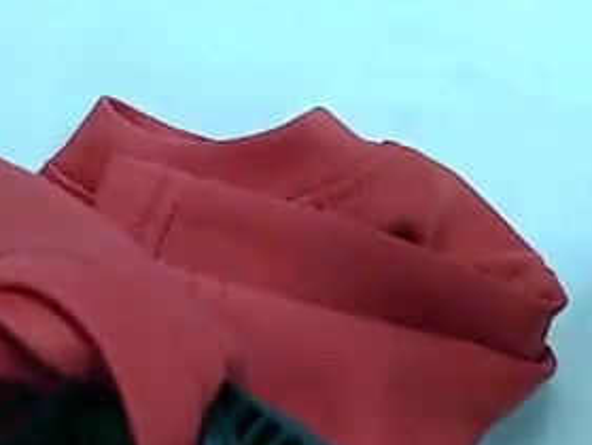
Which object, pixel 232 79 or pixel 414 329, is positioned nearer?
pixel 414 329

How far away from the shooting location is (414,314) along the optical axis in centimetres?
18.4

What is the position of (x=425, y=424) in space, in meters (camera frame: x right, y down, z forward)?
(0.025, 0.039, 0.184)

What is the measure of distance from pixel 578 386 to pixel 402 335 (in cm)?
6.4

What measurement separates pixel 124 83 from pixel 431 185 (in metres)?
0.085

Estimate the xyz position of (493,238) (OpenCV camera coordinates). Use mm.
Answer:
(40, 3, 202)

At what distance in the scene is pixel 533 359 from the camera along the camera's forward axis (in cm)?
19.6

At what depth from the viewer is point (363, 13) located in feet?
0.780

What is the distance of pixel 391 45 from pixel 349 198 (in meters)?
0.057

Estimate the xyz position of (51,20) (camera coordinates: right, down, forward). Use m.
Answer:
(-0.062, -0.051, 0.241)

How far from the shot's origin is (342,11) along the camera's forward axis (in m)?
0.238

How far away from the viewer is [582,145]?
231 mm

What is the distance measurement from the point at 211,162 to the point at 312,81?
49mm

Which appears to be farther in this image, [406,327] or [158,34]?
[158,34]

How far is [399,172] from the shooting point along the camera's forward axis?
20.1 centimetres

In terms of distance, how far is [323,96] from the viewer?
0.773 ft

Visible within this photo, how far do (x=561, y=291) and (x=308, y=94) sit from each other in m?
0.078

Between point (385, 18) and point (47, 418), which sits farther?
point (385, 18)

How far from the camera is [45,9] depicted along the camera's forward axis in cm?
24.1

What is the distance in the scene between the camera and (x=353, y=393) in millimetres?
176

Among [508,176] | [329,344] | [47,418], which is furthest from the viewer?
[508,176]

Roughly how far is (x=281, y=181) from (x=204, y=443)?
3.63 inches

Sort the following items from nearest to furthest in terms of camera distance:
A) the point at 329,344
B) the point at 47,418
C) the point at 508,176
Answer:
1. the point at 47,418
2. the point at 329,344
3. the point at 508,176
